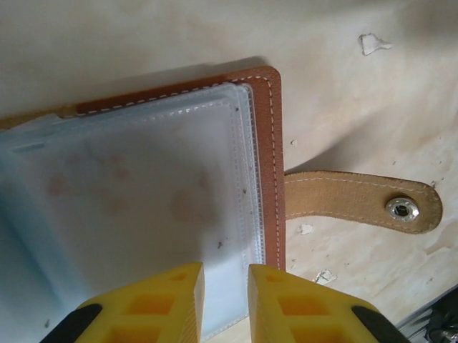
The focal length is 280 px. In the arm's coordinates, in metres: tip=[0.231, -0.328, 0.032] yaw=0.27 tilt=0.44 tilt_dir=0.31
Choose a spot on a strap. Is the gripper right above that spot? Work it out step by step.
Strap: at (350, 200)
Spot straight below the gripper: (217, 261)
Offset right in the image ≈ 0.054 m
Offset up in the image ≈ 0.015 m
Image right, in the arm's axes = (cos(yaw), sin(yaw)) = (cos(0.27), sin(0.27)) = (0.964, 0.267)
Image up, in the arm's axes = (-sin(yaw), cos(yaw)) = (-0.267, 0.964)
Move = offset right × image right + offset up × image up = 0.054 × (0.964, 0.267) + 0.015 × (-0.267, 0.964) = (0.048, 0.029) m
New position = tip + move = (0.231, -0.328) + (0.048, 0.029) = (0.279, -0.299) m
Distance to move = √(0.048² + 0.029²) = 0.056 m
Lined up (within 0.02 m)? 0.056 ≥ 0.02, so no
